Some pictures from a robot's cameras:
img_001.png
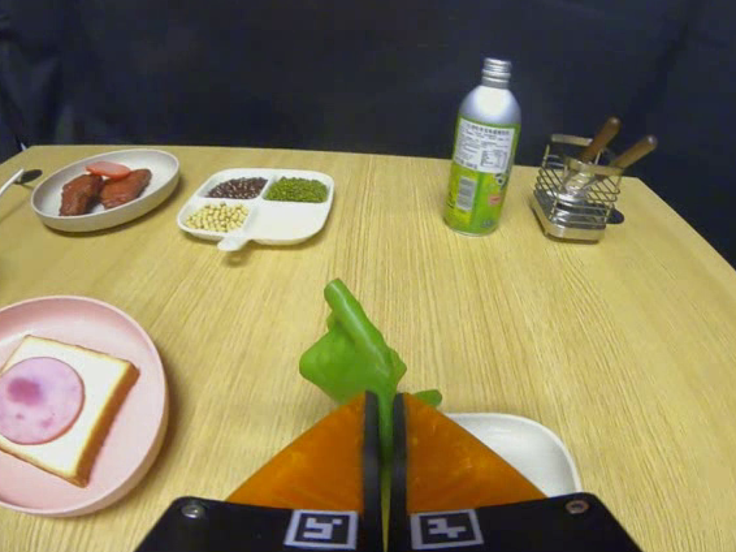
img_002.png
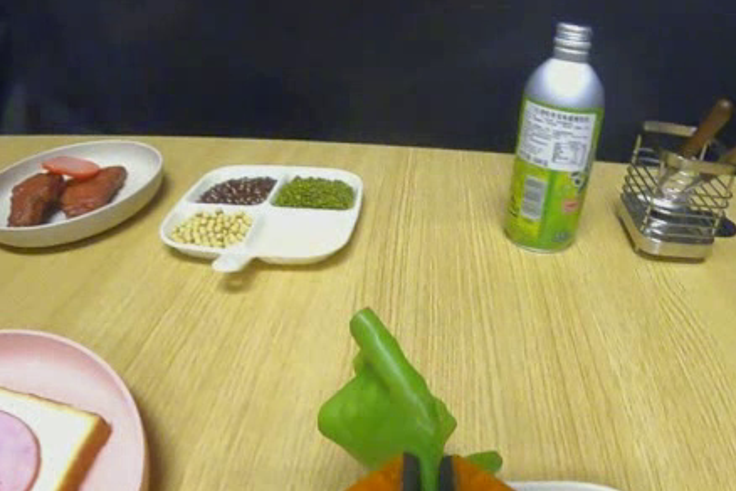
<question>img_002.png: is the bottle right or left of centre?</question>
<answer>right</answer>
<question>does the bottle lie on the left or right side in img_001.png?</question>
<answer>right</answer>
